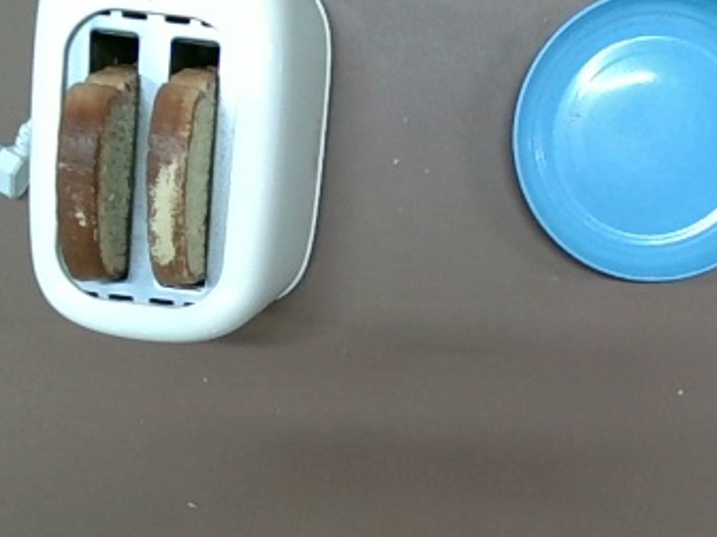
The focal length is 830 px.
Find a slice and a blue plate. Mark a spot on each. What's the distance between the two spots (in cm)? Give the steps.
Slice: pixel (97, 145), depth ~ 38.0 cm
Blue plate: pixel (660, 109), depth ~ 57.0 cm
Difference in the image plane ~ 31.5 cm
Depth difference = 57.0 - 38.0 = 19.0 cm
Straight-line distance = sqrt(difference in the image plane**2 + depth difference**2) = sqrt(31.5**2 + 19.0**2) = 36.8 cm
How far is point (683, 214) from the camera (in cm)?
58.1
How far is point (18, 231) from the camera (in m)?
0.594
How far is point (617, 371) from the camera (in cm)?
61.1
